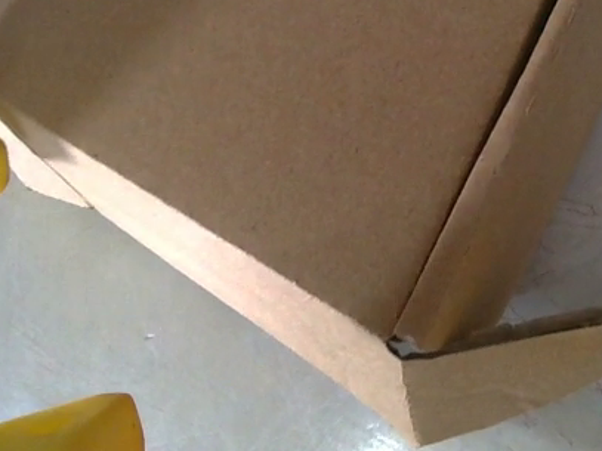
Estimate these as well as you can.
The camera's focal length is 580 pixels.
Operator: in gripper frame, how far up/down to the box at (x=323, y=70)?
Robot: Up by 0.051 m.
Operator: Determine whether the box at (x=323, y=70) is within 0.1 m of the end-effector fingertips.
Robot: Yes.
